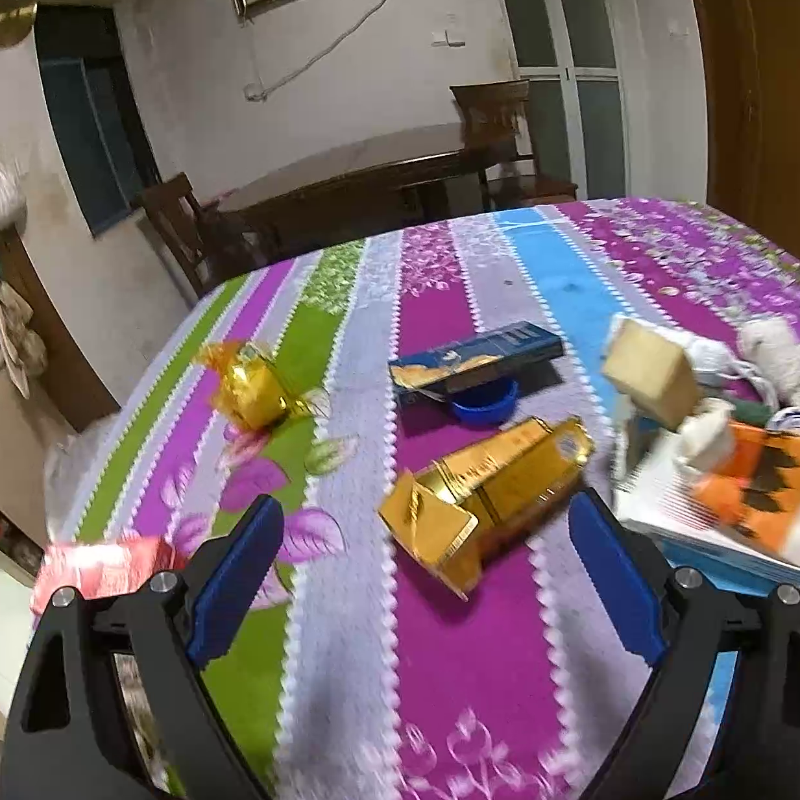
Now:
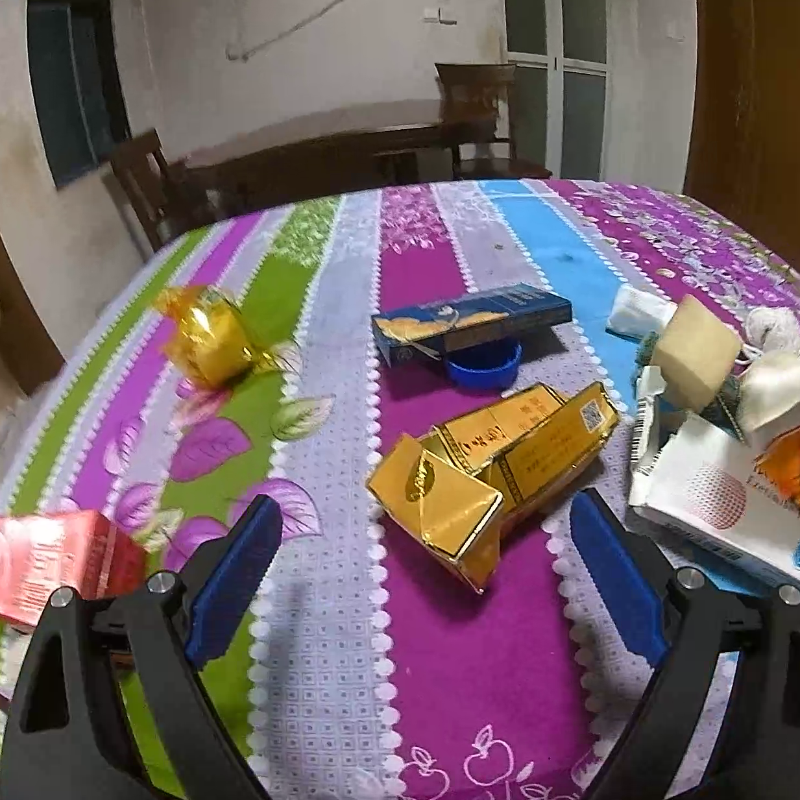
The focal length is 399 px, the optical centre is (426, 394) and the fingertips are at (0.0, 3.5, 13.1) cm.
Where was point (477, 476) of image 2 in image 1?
[460, 503]
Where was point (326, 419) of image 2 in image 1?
[351, 456]
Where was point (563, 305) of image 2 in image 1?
[554, 341]
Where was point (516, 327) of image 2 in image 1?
[511, 366]
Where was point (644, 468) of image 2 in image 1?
[624, 485]
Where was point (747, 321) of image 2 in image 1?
[742, 334]
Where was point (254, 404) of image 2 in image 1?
[290, 445]
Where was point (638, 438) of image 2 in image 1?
[614, 461]
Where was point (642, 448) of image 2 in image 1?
[619, 469]
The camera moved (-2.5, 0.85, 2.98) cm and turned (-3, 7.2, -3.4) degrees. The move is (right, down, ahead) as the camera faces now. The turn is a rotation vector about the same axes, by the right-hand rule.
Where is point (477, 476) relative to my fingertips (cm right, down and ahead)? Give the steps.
Same point in image 1: (460, 503)
Lens distortion: small
Without the rotation = (460, 503) rotated by (3, -7.2, 3.4) degrees = (404, 481)
Parallax in x = 404 - 477 = -73 px
Pixels from centre = 404 - 426 = -22 px
Depth = (focal length * move right - pixels from centre * move ahead) / parallax = (399 * (-2.5) - (-22) * 2.98) / (-73) = (-997.5 - (-65.56)) / (-73) = -931.94 / (-73) = 12.8 cm
Right of the camera = (x - centre x) * depth / focal length = (477 - 426) * 12.8 / 399 = 1.6 cm
Down from the camera = (y - centre y) * depth / focal length = (476 - 394) * 12.8 / 399 = 2.6 cm
From the fingertips = (right, down, depth) - fingertips = (1.6, 2.6, 12.8) - (0.0, 3.5, 13.1) = (1.6, -0.9, -0.3) cm
Between the fingers? yes
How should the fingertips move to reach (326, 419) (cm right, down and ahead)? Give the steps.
Same point in image 1: (351, 456)
Lens distortion: small
Without the rotation = (351, 456) rotated by (3, -7.2, 3.4) degrees = (295, 430)
Parallax in x = 295 - 326 = -31 px
Pixels from centre = 295 - 426 = -131 px
Depth = (focal length * move right - pixels from centre * move ahead) / parallax = (399 * (-2.5) - (-131) * 2.98) / (-31) = (-997.5 - (-390.38)) / (-31) = -607.12 / (-31) = 19.6 cm
Right of the camera = (x - centre x) * depth / focal length = (326 - 426) * 19.6 / 399 = -4.9 cm
Down from the camera = (y - centre y) * depth / focal length = (419 - 394) * 19.6 / 399 = 1.2 cm
From the fingertips = (right, down, depth) - fingertips = (-4.9, 1.2, 19.6) - (0.0, 3.5, 13.1) = (-4.9, -2.3, 6.5) cm
Between the fingers? no
